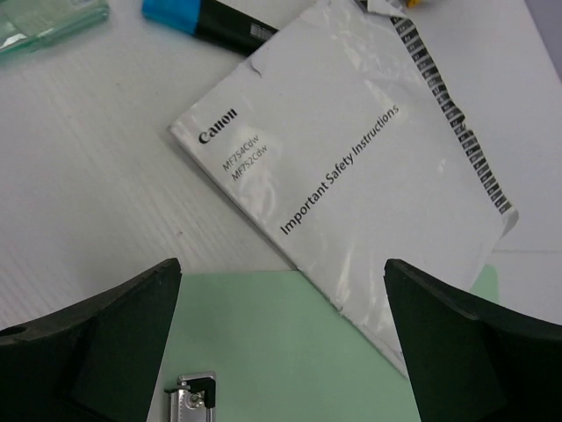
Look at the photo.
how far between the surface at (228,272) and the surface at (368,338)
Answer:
About 12.0 centimetres.
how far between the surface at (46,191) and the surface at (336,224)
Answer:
About 18.1 centimetres.
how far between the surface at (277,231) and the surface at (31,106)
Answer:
About 15.5 centimetres.
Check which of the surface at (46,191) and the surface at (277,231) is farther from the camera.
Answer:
The surface at (277,231).
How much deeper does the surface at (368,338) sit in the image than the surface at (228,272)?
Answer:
About 4.1 centimetres.
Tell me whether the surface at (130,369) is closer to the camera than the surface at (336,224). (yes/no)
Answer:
Yes.
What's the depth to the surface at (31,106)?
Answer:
About 18.0 centimetres.
